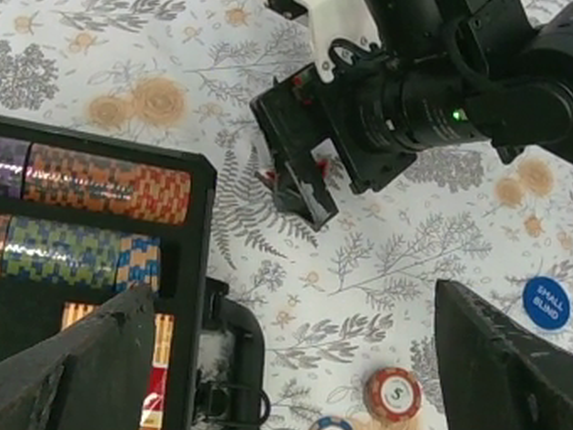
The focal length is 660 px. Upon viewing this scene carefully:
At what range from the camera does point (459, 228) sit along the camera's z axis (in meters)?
0.588

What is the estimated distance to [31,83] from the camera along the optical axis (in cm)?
50.7

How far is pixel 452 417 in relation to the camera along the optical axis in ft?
0.426

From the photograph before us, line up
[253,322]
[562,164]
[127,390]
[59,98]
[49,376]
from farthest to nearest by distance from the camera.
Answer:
[562,164] > [59,98] > [253,322] > [127,390] > [49,376]

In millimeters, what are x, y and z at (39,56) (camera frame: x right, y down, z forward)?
(-193, -124, 518)

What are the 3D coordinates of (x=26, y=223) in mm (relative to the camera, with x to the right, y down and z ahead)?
(-157, 5, 402)

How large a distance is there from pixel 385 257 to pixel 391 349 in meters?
0.077

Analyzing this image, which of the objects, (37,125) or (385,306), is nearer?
(37,125)

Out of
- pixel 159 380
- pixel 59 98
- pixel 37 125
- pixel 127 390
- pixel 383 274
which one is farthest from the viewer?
pixel 383 274

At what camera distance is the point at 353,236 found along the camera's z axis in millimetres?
550

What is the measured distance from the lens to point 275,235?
527 mm

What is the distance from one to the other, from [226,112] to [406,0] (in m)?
0.236

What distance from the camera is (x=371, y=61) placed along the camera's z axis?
44.5cm

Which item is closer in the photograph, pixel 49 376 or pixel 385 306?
pixel 49 376

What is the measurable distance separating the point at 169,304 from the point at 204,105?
193 millimetres

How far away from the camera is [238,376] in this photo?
45.6cm

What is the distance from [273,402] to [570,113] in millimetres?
289

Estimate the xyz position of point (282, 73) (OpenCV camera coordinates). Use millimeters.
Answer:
(-4, -126, 587)

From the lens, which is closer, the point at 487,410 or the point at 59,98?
the point at 487,410

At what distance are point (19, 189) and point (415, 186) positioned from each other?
33.2cm

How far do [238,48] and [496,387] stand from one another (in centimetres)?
51.6

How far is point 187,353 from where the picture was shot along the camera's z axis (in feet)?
1.373

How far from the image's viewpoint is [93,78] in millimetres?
526
